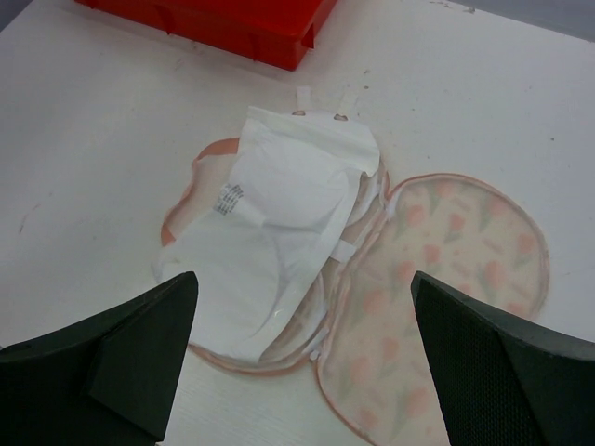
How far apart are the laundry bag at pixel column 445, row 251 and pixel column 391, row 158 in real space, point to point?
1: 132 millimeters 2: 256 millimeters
1

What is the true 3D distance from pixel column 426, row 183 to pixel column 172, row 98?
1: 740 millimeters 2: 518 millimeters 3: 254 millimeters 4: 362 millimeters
4

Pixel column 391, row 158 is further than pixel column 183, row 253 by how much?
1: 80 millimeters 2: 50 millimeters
1

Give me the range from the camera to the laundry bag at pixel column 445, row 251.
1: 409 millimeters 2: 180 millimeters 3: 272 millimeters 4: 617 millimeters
1

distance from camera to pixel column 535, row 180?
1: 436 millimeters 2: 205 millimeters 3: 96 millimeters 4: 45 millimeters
1

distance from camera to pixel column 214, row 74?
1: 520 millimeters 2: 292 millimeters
1

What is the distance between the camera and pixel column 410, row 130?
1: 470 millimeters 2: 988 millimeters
1

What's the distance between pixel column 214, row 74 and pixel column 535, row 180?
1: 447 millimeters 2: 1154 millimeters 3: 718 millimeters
1

